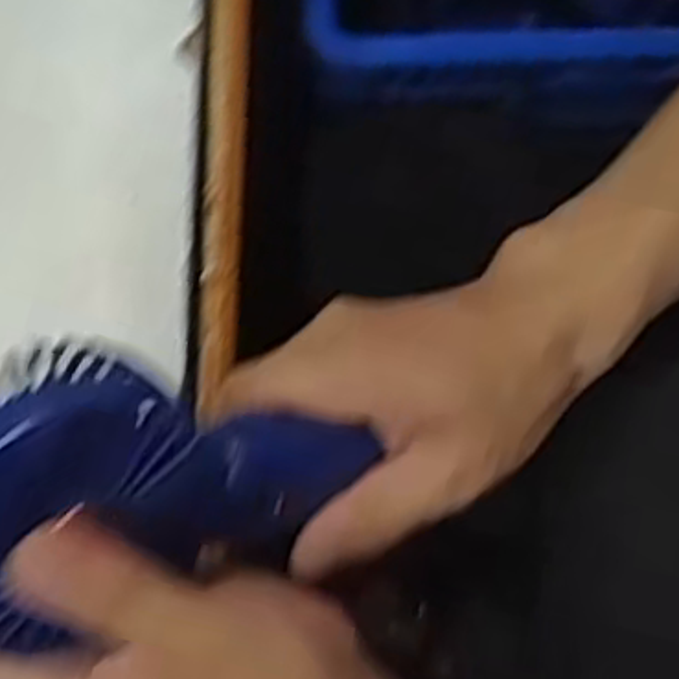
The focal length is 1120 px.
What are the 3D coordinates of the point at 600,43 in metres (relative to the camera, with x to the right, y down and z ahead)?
(0.158, -0.181, 0.686)

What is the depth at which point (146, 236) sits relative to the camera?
452mm

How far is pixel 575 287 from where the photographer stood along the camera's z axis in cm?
39.9

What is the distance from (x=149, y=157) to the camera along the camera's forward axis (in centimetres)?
45.8

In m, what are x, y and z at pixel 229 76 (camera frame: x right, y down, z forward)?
(-0.049, -0.117, 0.487)

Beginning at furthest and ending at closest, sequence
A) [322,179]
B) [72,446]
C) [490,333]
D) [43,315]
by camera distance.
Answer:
[322,179], [43,315], [490,333], [72,446]

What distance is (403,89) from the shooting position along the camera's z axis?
2.472 ft

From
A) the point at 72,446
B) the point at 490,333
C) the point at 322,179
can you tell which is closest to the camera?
the point at 72,446

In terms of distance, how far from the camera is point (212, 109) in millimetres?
479

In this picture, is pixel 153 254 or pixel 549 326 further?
pixel 153 254

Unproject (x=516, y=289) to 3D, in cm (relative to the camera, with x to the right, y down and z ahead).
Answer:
(6.2, -1.8, 40.8)

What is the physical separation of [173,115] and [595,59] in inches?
13.21

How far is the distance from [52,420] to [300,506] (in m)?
0.104

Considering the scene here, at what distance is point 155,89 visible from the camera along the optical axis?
463 mm

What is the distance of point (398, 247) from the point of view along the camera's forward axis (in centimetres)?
59.3

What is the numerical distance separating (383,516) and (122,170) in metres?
0.183

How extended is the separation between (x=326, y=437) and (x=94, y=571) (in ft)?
0.318

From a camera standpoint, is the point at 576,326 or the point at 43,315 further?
the point at 43,315

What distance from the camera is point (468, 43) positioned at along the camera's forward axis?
68.1 cm

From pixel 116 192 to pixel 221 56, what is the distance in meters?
0.081

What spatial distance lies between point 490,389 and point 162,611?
0.130 meters

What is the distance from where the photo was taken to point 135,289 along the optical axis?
1.466 ft

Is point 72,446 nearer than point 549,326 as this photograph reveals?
Yes
